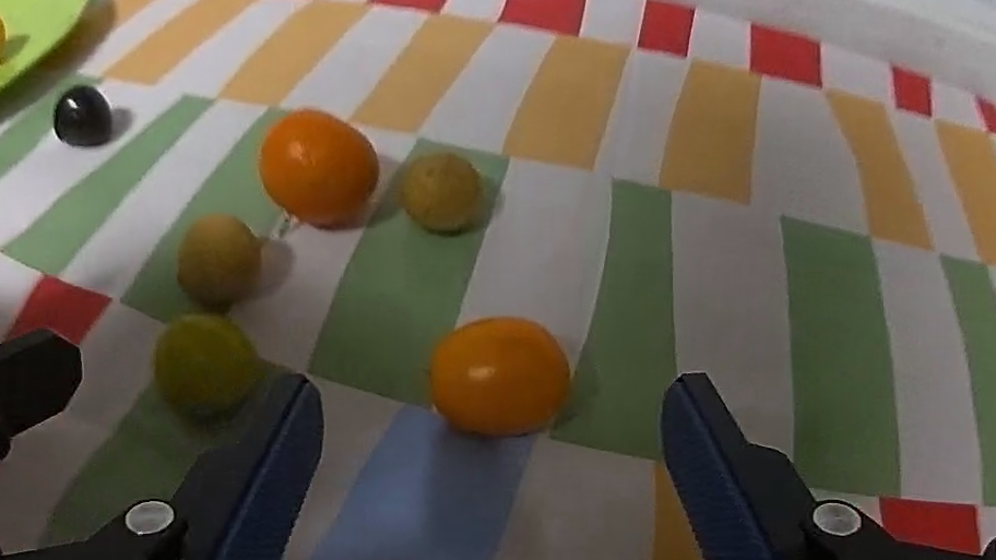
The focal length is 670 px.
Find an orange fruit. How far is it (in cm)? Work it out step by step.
Location: (502, 377)
Edges: (430, 377), (570, 377)
Apparent span = 570 - 430 = 140 px
Actual span: about 3.5 cm
Depth = focal length * actual span / apparent span = 670 * 3.5 / 140 = 16.8 cm
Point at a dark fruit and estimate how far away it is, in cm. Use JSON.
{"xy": [84, 116], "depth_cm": 24.5}
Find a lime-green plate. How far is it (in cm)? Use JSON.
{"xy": [42, 2], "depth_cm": 34.0}
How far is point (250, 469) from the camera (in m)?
0.084
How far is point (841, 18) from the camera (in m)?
0.331
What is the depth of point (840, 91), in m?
0.319
